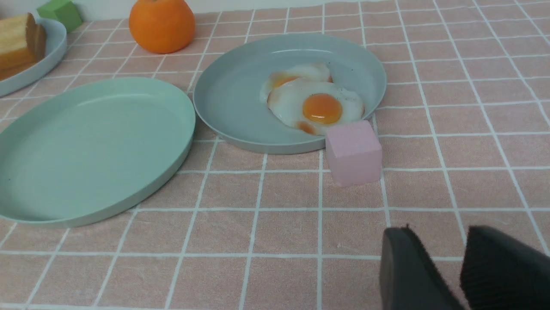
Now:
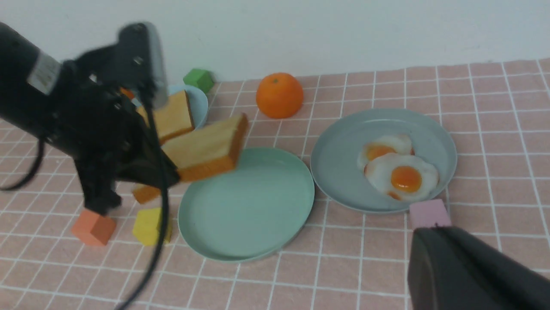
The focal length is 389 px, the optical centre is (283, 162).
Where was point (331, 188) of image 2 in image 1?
[221, 123]
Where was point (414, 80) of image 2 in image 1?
[333, 15]
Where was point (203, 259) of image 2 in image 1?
[12, 226]
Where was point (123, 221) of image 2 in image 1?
out of view
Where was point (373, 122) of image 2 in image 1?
[283, 53]
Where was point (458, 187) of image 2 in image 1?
[388, 118]
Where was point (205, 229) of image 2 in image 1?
[24, 184]
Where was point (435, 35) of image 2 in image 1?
out of view
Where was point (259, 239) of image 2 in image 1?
[105, 193]
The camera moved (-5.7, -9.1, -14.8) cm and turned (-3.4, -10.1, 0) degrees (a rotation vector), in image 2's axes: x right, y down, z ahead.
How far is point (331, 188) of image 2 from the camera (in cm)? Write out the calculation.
Match in image 1: (221, 123)
Lens distortion: small
Without the rotation = (221, 123) rotated by (3.4, 10.1, 0) degrees = (290, 100)
Shift in y = 100 - 188 = -88 px
Pixels from centre = 100 - 162 = -62 px
Depth = (focal length × move down - pixels from centre × move ahead) / shift = (389 × (-9.1) - (-62) × (-14.8)) / (-88) = (-3539.9 - 917.6) / (-88) = -4457.5 / (-88) = 50.7 cm
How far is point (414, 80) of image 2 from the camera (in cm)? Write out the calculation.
Match in image 1: (333, 15)
Lens distortion: small
Without the rotation = (333, 15) rotated by (3.4, 10.1, 0) degrees = (407, -19)
Shift in y = -19 - 80 = -99 px
Pixels from centre = -19 - 162 = -181 px
Depth = (focal length × move down - pixels from centre × move ahead) / shift = (389 × (-9.1) - (-181) × (-14.8)) / (-99) = (-3539.9 - 2678.8) / (-99) = -6218.7 / (-99) = 62.8 cm
